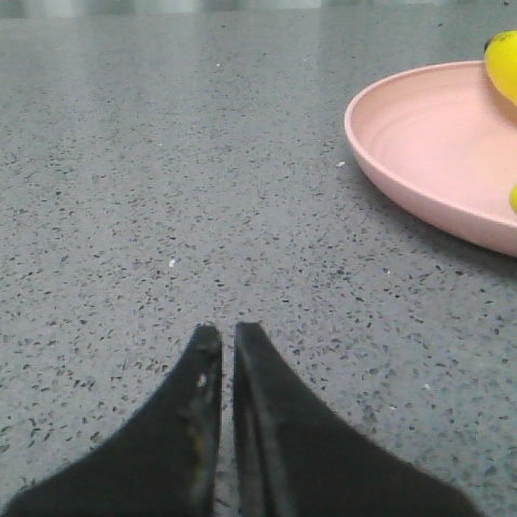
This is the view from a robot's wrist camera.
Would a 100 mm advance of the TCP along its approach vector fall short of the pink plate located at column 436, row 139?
yep
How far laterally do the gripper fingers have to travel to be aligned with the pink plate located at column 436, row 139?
right by 4.7 in
